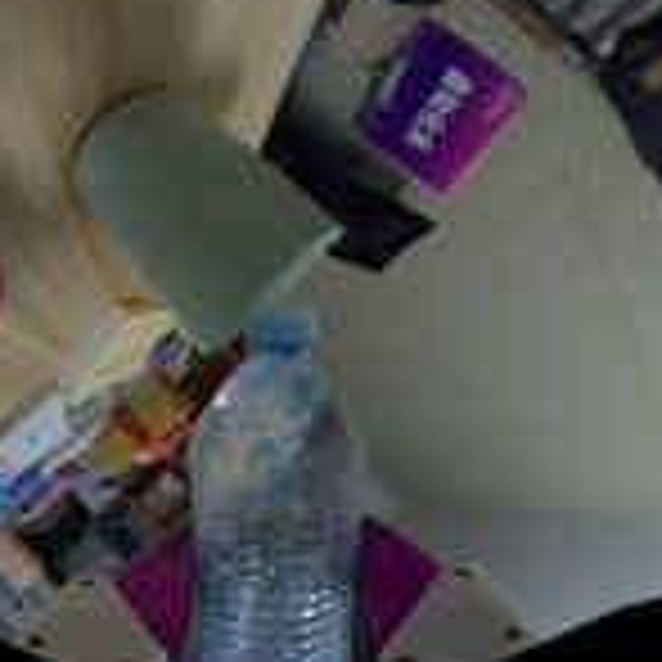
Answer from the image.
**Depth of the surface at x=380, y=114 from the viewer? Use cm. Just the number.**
136

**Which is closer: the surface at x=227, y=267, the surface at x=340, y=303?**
surface at x=227, y=267

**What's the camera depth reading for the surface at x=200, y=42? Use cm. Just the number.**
15

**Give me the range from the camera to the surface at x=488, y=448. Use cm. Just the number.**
234

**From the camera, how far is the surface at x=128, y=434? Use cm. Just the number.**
68

